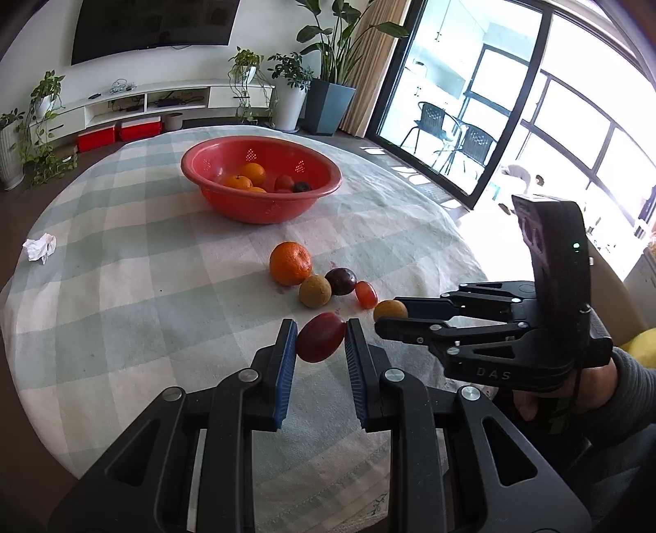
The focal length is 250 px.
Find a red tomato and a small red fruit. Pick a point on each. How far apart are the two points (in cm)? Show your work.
Red tomato: at (322, 335), depth ≈ 11.8 cm
Small red fruit: at (365, 293), depth ≈ 22.9 cm
Difference across the image ≈ 4.1 cm
Depth difference = 22.9 - 11.8 = 11.1 cm
Distance = sqrt(difference across the image^2 + depth difference^2) = sqrt(4.1^2 + 11.1^2) = 11.8 cm
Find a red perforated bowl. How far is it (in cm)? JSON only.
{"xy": [215, 160], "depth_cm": 31.4}
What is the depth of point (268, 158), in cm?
36.5
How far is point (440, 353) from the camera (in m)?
0.133
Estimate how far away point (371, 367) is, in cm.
8.5
